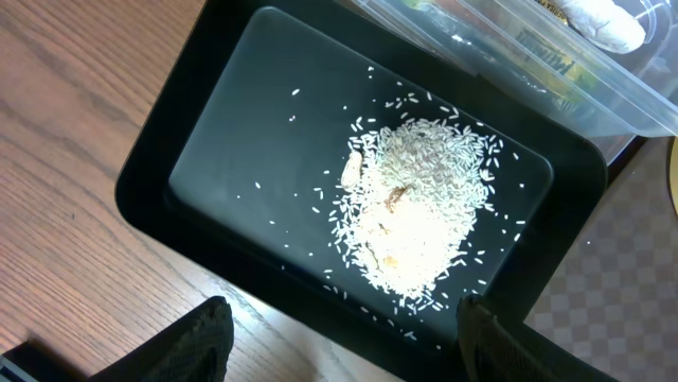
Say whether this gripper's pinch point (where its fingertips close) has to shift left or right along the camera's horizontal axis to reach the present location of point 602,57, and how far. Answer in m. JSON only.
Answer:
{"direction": "right", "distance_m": 0.110}

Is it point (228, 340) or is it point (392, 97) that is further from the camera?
point (392, 97)

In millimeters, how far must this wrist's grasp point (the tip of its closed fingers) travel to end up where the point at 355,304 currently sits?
170

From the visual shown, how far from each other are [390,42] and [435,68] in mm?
34

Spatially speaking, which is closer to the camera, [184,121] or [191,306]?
[184,121]

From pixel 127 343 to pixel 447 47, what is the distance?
0.33 m

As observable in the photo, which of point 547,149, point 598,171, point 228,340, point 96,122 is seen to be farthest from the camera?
point 96,122

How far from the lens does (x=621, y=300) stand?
24.8 centimetres

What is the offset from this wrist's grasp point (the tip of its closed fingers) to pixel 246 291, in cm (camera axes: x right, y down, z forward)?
(-6.0, 2.9, 12.3)

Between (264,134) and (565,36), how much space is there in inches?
7.41

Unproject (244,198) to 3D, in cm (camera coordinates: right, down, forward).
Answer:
(-7.3, 0.5, 25.7)

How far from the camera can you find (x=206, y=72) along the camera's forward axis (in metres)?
0.24

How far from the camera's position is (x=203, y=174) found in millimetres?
257

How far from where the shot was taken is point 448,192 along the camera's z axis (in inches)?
9.69

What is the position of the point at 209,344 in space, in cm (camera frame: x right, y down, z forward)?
(-3.2, 3.7, 8.4)

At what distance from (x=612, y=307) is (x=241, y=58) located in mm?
327

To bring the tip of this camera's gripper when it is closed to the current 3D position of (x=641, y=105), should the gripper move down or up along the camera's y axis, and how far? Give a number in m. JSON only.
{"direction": "up", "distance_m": 0.072}

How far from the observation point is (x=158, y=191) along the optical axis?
0.25m

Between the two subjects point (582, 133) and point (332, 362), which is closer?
point (582, 133)

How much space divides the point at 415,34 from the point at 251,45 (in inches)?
4.62

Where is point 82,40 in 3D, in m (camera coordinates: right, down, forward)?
(-0.197, -0.114, 0.258)

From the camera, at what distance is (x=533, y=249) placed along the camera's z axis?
9.35 inches

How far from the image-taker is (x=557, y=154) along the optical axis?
0.23 meters

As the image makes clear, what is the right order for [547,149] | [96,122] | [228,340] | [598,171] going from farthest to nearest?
[96,122] > [547,149] > [598,171] > [228,340]

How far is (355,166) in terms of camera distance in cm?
25.0

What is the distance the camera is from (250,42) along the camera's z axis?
250 millimetres

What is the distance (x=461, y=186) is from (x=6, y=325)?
1.225 ft
